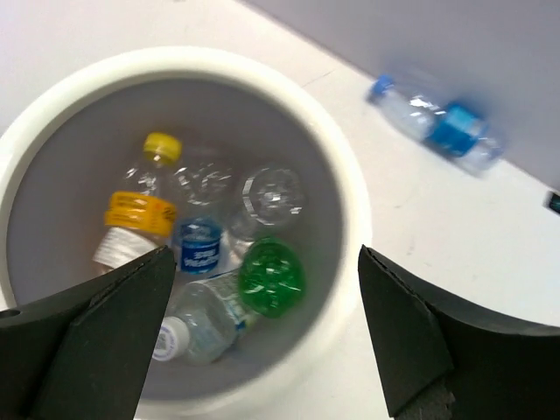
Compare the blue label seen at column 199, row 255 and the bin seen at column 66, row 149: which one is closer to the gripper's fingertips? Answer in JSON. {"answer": "bin"}
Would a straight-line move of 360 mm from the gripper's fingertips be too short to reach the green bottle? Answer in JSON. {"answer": false}
